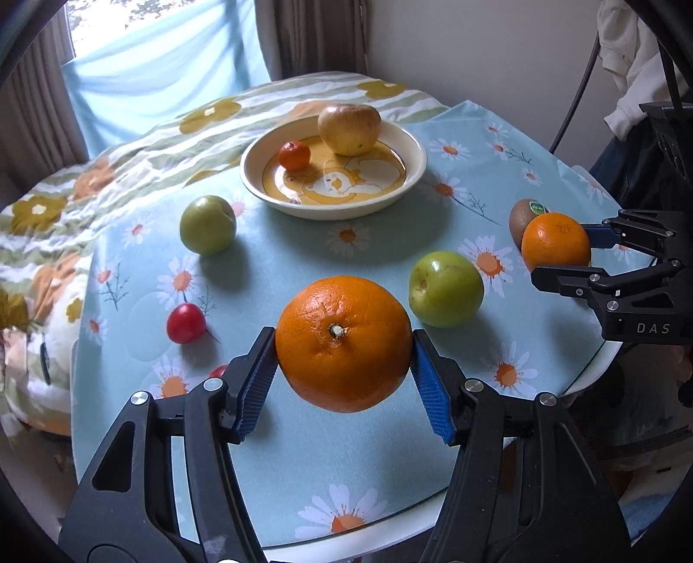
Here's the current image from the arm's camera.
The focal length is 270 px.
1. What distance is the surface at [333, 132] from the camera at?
approximately 265 millimetres
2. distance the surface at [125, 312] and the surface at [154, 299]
approximately 42 millimetres
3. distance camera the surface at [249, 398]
approximately 73 millimetres
